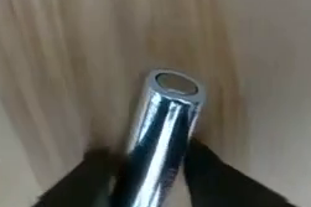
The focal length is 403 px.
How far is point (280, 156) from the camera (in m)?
0.08
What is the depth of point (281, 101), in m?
0.08
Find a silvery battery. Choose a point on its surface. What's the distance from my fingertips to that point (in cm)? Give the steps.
Where the fingertips would meet: at (150, 175), depth: about 11.0 cm
Silvery battery: at (155, 154), depth: about 8.1 cm
Forward = object depth - fingertip depth = 8.1 - 11.0 = -2.9 cm
Right of the fingertips: about -0.2 cm
Down from the fingertips: about -0.9 cm
Straight-line distance = sqrt(forward^2 + right^2 + down^2) = sqrt((-2.9)^2 + (-0.2)^2 + (-0.9)^2) = 3.0 cm
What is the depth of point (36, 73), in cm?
7.7
